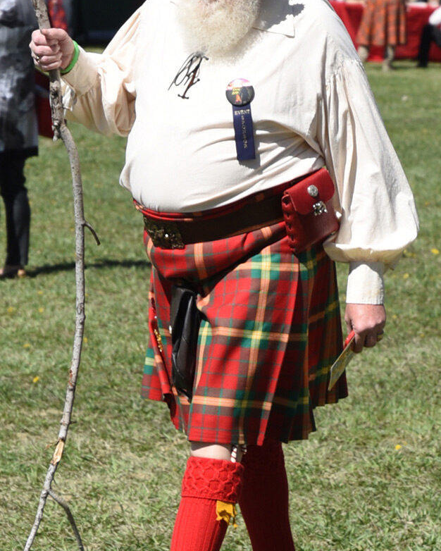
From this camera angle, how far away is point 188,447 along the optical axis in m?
5.65

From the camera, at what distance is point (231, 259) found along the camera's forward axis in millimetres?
3634

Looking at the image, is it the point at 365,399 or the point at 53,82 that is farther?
the point at 365,399

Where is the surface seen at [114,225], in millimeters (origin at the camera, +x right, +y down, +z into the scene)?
(-689, -328, 10035)

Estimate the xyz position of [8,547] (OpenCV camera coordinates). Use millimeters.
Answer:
(-629, 806, 4619)

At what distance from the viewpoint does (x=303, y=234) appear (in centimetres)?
364

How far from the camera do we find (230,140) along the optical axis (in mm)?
3609

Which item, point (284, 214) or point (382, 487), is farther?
point (382, 487)

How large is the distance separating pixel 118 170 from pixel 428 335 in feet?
17.1

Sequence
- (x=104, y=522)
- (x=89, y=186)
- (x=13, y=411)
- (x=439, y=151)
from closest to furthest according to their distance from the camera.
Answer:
(x=104, y=522) → (x=13, y=411) → (x=89, y=186) → (x=439, y=151)

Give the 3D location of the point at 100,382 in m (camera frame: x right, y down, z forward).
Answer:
(-0.50, 0.44, 6.47)

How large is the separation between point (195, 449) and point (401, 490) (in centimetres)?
170

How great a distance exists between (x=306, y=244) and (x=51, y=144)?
10.0m

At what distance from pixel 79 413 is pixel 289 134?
263cm

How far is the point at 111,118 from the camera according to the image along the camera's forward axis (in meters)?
4.00

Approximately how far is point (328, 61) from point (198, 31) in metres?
0.32

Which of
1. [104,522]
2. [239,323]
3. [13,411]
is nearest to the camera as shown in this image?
[239,323]

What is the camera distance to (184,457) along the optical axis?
218 inches

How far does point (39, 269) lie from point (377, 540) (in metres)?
4.24

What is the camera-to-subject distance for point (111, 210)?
415 inches

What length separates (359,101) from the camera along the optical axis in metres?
3.70

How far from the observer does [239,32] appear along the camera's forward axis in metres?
3.61

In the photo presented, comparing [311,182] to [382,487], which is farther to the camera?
[382,487]
